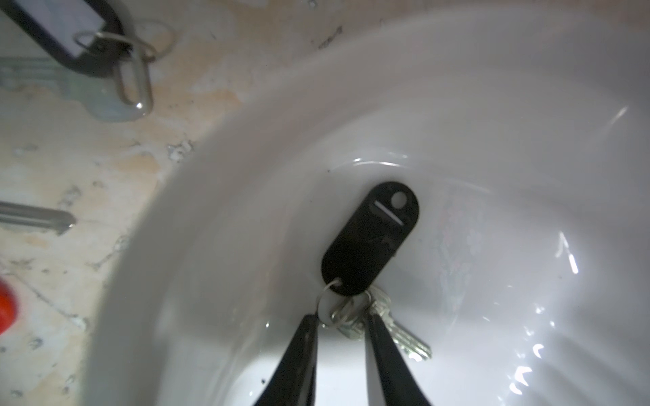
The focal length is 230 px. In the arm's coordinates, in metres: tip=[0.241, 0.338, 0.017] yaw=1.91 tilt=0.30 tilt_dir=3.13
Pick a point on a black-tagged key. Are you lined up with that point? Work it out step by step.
Black-tagged key: pixel (370, 239)
Where the gripper would land: (331, 321)
Error right in the picture ≈ 0.015 m
Error up in the picture ≈ 0.036 m
Picture right, in the arm's axes = (cos(yaw), sin(yaw)) = (cos(1.91), sin(1.91)) = (-0.333, 0.943)
Picture up, in the arm's axes = (-sin(yaw), cos(yaw)) = (-0.943, -0.333)
Move = error right * picture right + error up * picture up = 0.015 * (-0.333, 0.943) + 0.036 * (-0.943, -0.333) = (-0.039, 0.002) m
Goal = tip + move = (0.241, 0.338) + (-0.039, 0.002) = (0.202, 0.340) m
Length of the move = sqrt((-0.039)^2 + 0.002^2) = 0.039 m
Lined up (within 0.02 m)? 0.039 >= 0.02, so no
